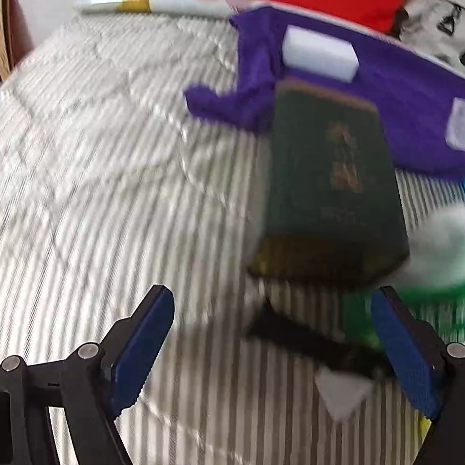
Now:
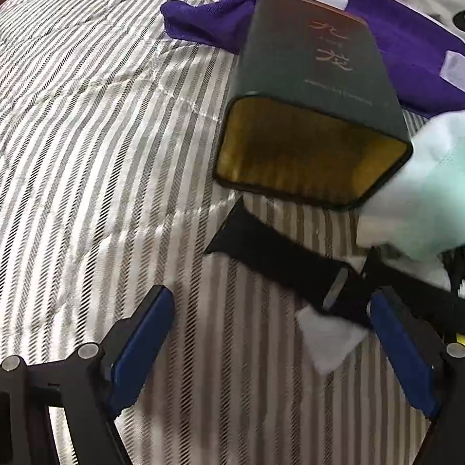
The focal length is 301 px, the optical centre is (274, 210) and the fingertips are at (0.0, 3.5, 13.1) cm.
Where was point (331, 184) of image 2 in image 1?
[344, 269]
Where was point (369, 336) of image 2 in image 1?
[373, 388]
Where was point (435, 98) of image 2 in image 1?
[440, 163]
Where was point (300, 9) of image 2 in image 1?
[315, 109]
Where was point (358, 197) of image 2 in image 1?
[367, 278]
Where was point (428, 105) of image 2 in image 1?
[433, 169]
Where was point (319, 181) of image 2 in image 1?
[333, 269]
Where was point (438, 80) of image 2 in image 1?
[443, 145]
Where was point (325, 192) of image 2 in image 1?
[339, 274]
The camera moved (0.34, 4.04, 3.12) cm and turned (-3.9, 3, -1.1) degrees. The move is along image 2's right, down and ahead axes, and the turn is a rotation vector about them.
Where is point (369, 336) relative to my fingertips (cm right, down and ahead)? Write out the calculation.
In image 1: (373, 388)
Lens distortion: too large to triangulate
Depth by eye ≈ 13.6 cm
Right of the camera ≈ 4.8 cm
Down from the camera ≈ 6.4 cm
Offset = (right, down, depth) − fingertips = (4.8, 6.4, 13.6) − (0.0, 3.5, 13.1) = (4.8, 2.9, 0.5) cm
Between the fingers? no
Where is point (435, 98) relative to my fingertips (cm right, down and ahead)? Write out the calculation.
In image 1: (440, 163)
Lens distortion: too large to triangulate
Depth by eye ≈ 22.5 cm
Right of the camera ≈ 14.3 cm
Down from the camera ≈ -9.9 cm
Offset = (right, down, depth) − fingertips = (14.3, -9.9, 22.5) − (0.0, 3.5, 13.1) = (14.3, -13.4, 9.4) cm
Between the fingers? no
